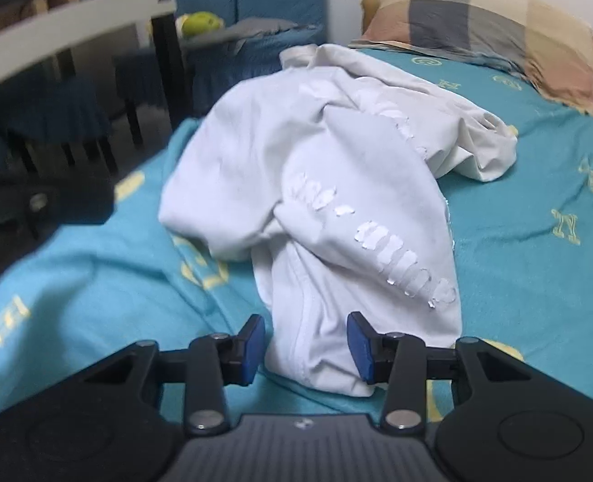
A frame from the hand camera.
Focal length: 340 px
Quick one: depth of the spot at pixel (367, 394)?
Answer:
13.9 cm
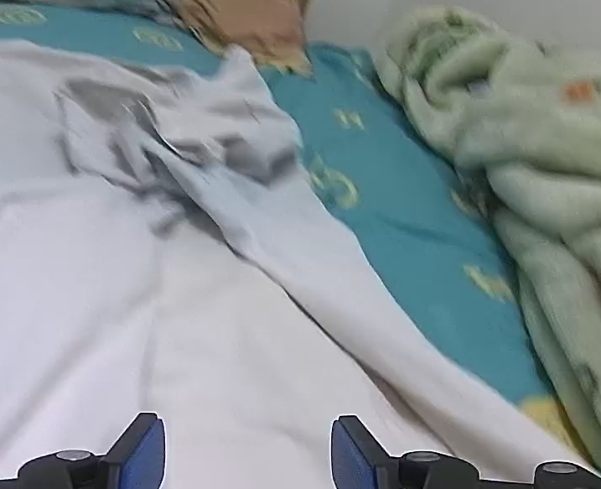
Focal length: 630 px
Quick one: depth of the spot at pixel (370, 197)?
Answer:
65.1 cm
